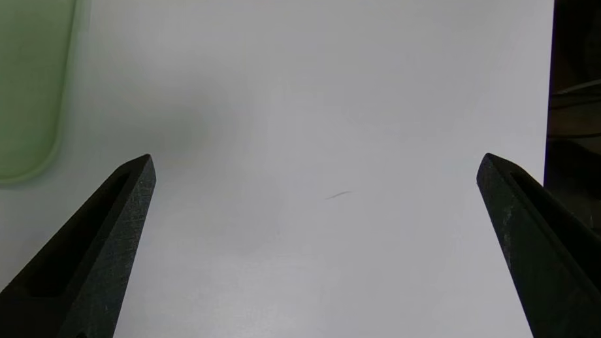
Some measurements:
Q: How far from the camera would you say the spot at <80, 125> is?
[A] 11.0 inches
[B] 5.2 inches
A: [A] 11.0 inches
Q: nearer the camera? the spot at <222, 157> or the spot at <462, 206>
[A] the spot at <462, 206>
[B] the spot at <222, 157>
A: [B] the spot at <222, 157>
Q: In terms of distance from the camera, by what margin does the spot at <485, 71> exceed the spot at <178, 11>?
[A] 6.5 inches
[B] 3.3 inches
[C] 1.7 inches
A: [B] 3.3 inches
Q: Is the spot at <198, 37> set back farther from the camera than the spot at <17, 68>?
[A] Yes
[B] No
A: [A] Yes
